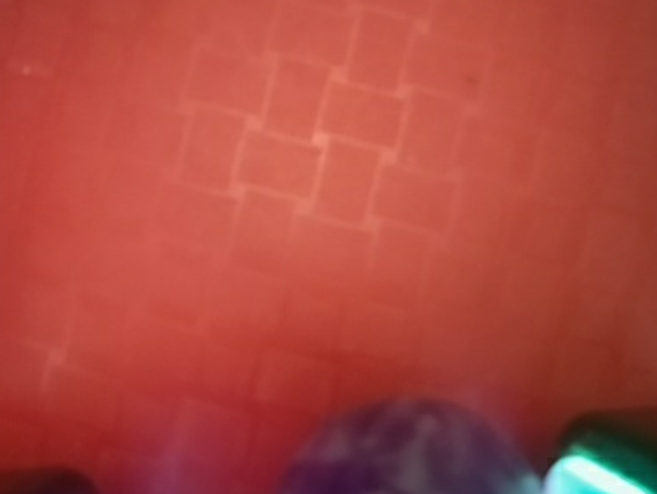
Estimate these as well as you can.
Prompt: Along the viewing direction, how far away is pixel (549, 320)?
Response: 6.8 centimeters.

Prompt: How far is pixel (33, 217) from me, looking through this camera?
Response: 6.9 centimeters.

Prompt: Find the distance between pixel (88, 222) and the camera.
Response: 6.9 centimeters.

Prompt: In the actual world, pixel (549, 320) is how far from pixel (535, 25)?
Response: 3.7 centimeters.

Prompt: Distance from pixel (88, 222) to pixel (495, 236)?
Response: 4.9 centimeters.

Prompt: At what distance from the camera does pixel (68, 381) appear?
Response: 6.7 centimeters.

Prompt: Please report the distance between the lens and pixel (379, 369).
Response: 6.7 centimeters.

Prompt: Need depth of pixel (495, 236) from the camera.
Response: 6.9 centimeters.

